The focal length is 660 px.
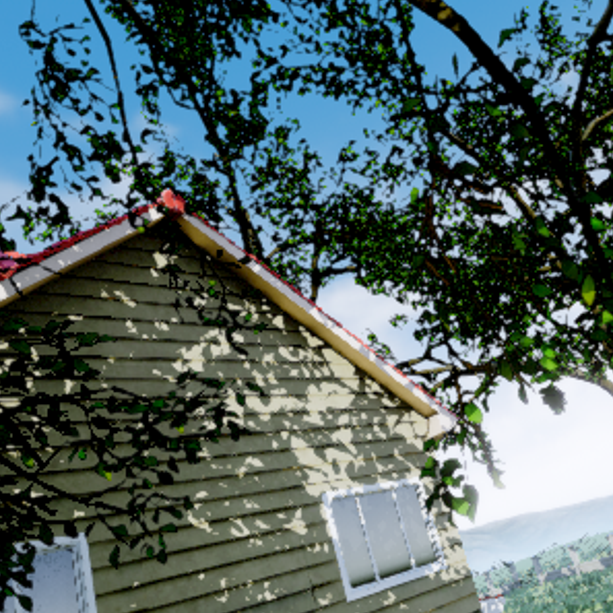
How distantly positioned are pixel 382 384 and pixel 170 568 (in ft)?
14.6

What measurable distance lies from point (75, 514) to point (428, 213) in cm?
570

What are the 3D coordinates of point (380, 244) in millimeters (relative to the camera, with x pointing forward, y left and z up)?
(31881, -3809, 2866)

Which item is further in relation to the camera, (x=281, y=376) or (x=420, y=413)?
(x=420, y=413)

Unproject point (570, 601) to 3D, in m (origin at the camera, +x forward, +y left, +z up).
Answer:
(30.61, -13.31, -14.93)

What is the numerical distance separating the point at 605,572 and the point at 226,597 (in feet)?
128

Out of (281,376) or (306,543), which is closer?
(306,543)

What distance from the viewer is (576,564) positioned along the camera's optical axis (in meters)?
42.8

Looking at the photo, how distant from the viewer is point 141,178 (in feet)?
22.9

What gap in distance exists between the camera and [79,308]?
26.2ft

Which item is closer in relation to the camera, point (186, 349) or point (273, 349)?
point (186, 349)

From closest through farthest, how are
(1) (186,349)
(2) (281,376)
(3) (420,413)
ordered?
1. (1) (186,349)
2. (2) (281,376)
3. (3) (420,413)

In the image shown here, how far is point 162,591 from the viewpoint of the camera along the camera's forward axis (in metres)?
6.99

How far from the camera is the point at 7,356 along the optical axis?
7288 millimetres

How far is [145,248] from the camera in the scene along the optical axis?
351 inches

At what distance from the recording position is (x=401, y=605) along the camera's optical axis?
8.61 m

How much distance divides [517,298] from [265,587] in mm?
20221

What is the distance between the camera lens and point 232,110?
25.3ft

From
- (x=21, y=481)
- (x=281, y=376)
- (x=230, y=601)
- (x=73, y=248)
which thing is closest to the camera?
(x=21, y=481)

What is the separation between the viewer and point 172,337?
852 cm

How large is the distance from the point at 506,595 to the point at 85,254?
4279 centimetres

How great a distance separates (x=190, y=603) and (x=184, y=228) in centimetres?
473

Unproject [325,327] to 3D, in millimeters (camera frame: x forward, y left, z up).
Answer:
(9866, -352, -344)
